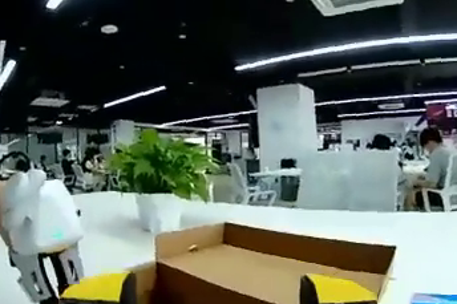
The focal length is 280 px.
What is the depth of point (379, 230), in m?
0.711
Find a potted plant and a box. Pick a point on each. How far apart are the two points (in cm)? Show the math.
Potted plant: pixel (158, 177), depth ~ 83.9 cm
Box: pixel (280, 279), depth ~ 31.2 cm
Difference across the image ~ 25.0 cm
Depth difference = 83.9 - 31.2 = 52.7 cm
Distance = sqrt(difference across the image**2 + depth difference**2) = sqrt(25.0**2 + 52.7**2) = 58.3 cm
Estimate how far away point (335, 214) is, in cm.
98.9
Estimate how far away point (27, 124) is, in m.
4.931
